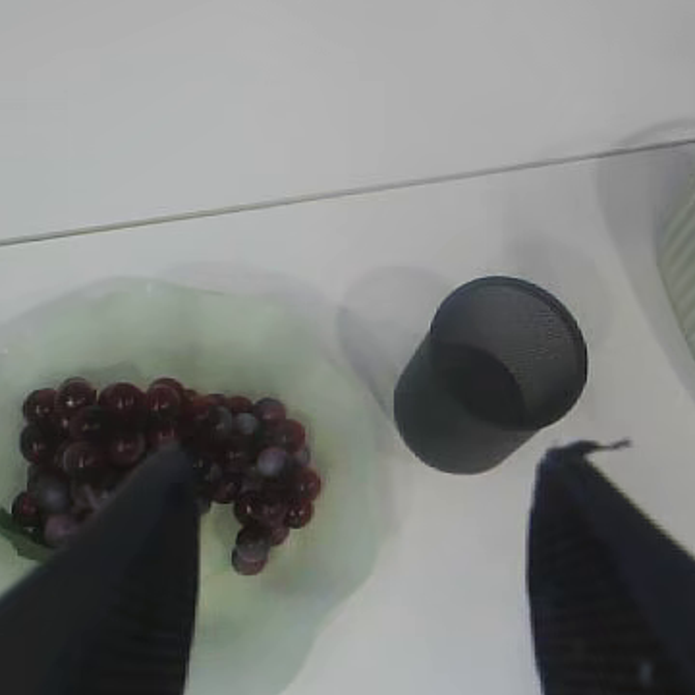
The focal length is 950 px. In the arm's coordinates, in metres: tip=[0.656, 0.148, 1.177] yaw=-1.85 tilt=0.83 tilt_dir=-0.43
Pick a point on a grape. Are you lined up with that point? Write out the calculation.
Grape: pixel (41, 404)
Spot straight below the gripper: (222, 672)
Error right in the image ≈ -0.100 m
Error up in the image ≈ 0.119 m
Image right, in the arm's axes = (cos(yaw), sin(yaw)) = (cos(-1.85), sin(-1.85)) = (-0.276, -0.961)
Image up, in the arm's axes = (-sin(yaw), cos(yaw)) = (0.961, -0.276)
Move = error right × image right + error up × image up = -0.100 × (-0.276, -0.961) + 0.119 × (0.961, -0.276) = (0.142, 0.063) m
Goal = tip + move = (0.656, 0.148) + (0.142, 0.063) = (0.798, 0.211) m
Length of the move = √(0.142² + 0.063²) = 0.155 m
Lined up (within 0.02 m)? 0.155 ≥ 0.02, so no
